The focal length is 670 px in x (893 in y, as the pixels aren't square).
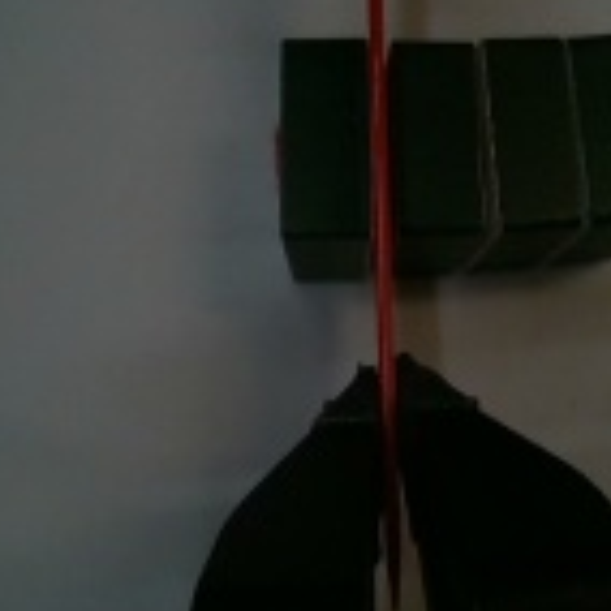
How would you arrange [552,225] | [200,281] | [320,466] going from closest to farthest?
[320,466]
[552,225]
[200,281]

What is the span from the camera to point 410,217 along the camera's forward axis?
0.426 ft

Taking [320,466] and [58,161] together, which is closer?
[320,466]

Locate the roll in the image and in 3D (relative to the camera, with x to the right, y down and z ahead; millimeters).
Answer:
[509, 157], at (42, -23, 131)

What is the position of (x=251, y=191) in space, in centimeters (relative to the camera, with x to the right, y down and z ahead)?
(-1.3, -2.1, 16.5)

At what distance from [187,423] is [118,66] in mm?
71

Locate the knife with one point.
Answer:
[372, 40]

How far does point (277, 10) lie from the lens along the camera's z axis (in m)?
0.173

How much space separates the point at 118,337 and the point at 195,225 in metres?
0.027

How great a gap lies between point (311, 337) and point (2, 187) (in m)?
0.080

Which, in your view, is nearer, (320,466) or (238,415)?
(320,466)

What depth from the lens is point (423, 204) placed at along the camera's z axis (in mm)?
130

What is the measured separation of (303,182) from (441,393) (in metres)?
0.042

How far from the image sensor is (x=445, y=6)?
17.3 cm

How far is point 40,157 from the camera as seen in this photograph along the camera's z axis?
0.168 m

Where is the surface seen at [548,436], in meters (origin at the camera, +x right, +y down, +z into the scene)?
(0.058, 0.023, 0.153)

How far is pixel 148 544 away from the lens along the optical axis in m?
0.151

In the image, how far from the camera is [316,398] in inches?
6.09

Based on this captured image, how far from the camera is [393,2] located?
17.4 cm
